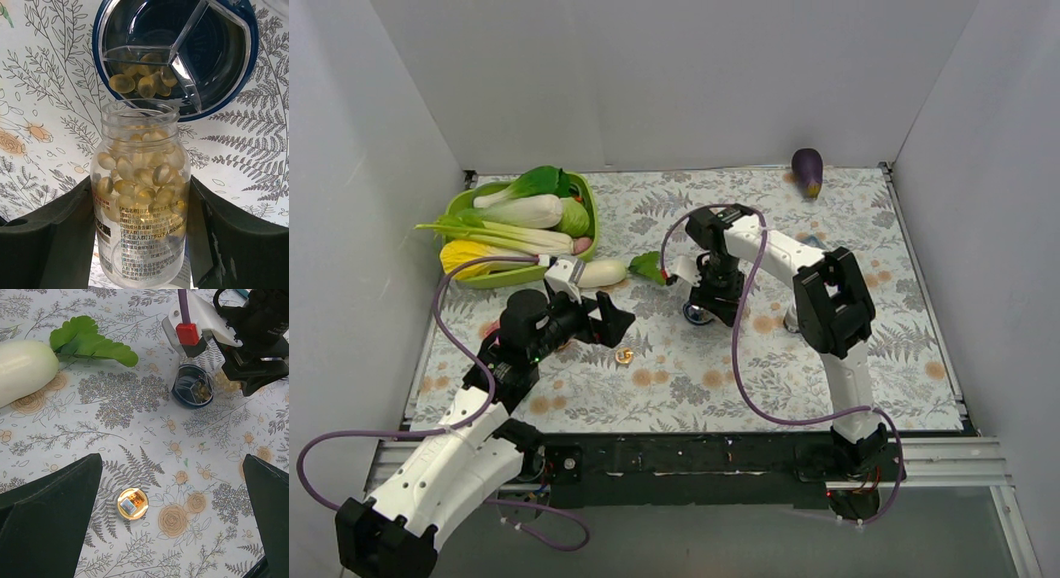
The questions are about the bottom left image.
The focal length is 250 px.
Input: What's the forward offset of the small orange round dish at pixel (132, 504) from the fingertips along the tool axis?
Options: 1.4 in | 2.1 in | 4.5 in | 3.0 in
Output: 1.4 in
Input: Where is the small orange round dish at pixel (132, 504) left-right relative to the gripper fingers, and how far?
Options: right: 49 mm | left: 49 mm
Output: left: 49 mm
